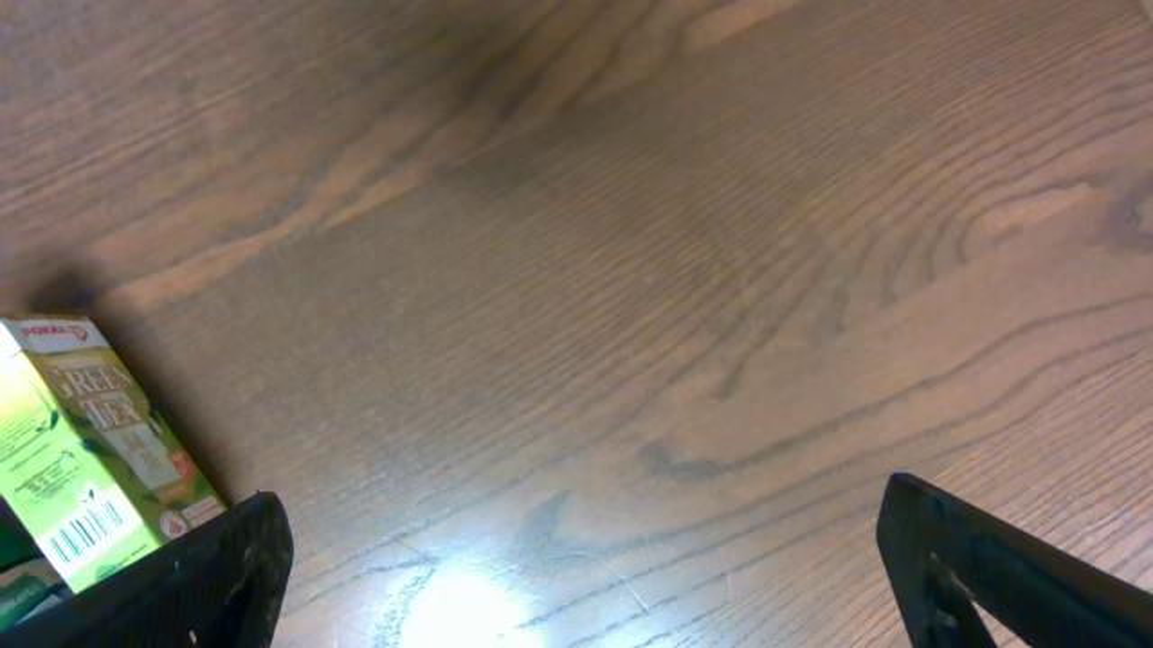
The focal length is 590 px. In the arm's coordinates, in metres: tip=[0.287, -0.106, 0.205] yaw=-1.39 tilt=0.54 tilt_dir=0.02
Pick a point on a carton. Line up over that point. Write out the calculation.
Carton: at (80, 452)
Spot straight below the gripper: (533, 429)
Error right in the picture ≈ -0.186 m
Error up in the picture ≈ -0.006 m
Picture right, in the arm's axes = (cos(yaw), sin(yaw)) = (cos(-1.39), sin(-1.39)) = (0.180, -0.984)
Picture up, in the arm's axes = (-sin(yaw), cos(yaw)) = (0.984, 0.180)
Move = error right · picture right + error up · picture up = -0.186 · (0.180, -0.984) + (-0.006) · (0.984, 0.180) = (-0.039, 0.182) m
Goal = tip + move = (0.287, -0.106) + (-0.039, 0.182) = (0.248, 0.076) m
Distance to move = √((-0.039)² + 0.182²) = 0.186 m
Lined up before moving (within 0.02 m)? 0.186 ≥ 0.02, so no
